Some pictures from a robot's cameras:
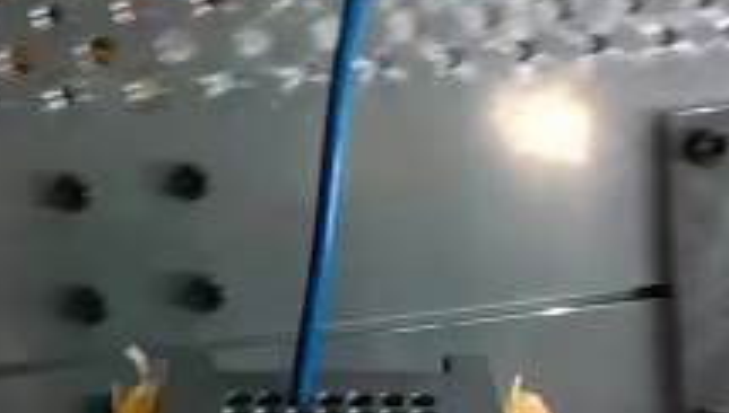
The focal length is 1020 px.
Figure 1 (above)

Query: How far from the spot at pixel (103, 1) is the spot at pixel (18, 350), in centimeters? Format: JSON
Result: {"value_cm": 9.3}
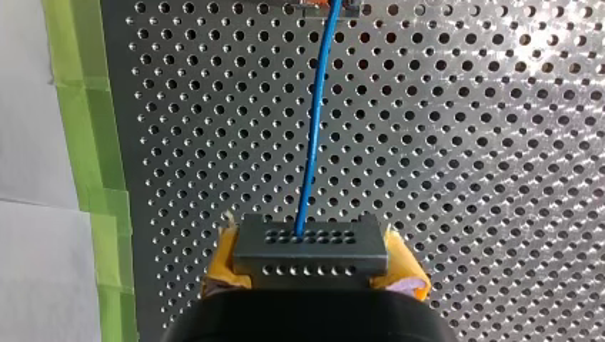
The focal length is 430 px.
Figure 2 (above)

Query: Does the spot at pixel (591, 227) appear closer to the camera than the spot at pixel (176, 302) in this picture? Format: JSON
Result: {"value": true}
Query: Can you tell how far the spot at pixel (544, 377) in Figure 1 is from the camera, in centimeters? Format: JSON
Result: {"value_cm": 28.8}
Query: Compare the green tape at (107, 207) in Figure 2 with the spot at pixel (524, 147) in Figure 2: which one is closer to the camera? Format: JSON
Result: {"value": "spot at pixel (524, 147) in Figure 2"}
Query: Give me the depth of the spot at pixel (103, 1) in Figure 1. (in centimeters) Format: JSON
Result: {"value_cm": 25.7}
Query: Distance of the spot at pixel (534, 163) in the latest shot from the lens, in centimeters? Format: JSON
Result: {"value_cm": 35.6}
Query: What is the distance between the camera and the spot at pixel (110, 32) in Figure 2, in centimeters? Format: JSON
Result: {"value_cm": 35.5}
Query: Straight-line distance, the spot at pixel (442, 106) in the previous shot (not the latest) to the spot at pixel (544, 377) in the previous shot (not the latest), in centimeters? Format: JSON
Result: {"value_cm": 8.2}
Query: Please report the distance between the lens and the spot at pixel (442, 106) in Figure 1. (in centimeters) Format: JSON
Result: {"value_cm": 27.5}
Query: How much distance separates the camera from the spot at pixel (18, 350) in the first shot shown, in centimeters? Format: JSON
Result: {"value_cm": 26.2}
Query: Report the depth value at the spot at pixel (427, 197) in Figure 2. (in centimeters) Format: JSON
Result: {"value_cm": 37.6}
